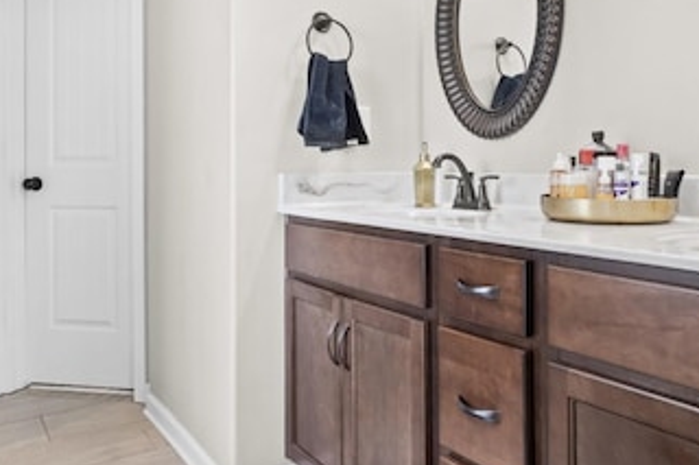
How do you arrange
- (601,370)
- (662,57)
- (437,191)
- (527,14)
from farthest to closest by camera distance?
(437,191) > (527,14) > (662,57) > (601,370)

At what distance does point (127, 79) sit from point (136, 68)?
5.0 inches

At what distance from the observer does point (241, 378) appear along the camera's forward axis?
7.29 ft

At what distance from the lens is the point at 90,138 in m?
3.23

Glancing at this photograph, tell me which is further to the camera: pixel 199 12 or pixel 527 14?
pixel 199 12

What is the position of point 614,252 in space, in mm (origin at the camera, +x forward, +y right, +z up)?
(1093, 436, -31)

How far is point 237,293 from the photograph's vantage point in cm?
219

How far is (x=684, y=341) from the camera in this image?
3.29 feet

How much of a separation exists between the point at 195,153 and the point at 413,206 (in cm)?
81

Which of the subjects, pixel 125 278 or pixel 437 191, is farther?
pixel 125 278

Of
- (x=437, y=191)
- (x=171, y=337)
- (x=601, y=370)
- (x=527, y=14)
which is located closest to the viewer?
(x=601, y=370)

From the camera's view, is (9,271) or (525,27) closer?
(525,27)

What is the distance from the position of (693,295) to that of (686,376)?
121 millimetres

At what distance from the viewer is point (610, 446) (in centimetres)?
113

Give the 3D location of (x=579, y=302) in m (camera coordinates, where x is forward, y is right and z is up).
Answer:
(1.18, 0.40, -0.12)

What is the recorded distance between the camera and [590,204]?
1538 millimetres

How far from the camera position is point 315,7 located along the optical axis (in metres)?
2.21

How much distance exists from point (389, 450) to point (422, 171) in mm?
862

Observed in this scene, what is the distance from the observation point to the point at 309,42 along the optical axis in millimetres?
2218

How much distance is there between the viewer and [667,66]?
5.27 feet

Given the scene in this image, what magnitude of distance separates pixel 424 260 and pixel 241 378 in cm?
90

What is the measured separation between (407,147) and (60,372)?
6.66ft

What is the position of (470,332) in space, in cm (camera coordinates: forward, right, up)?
(145, 26, -21)
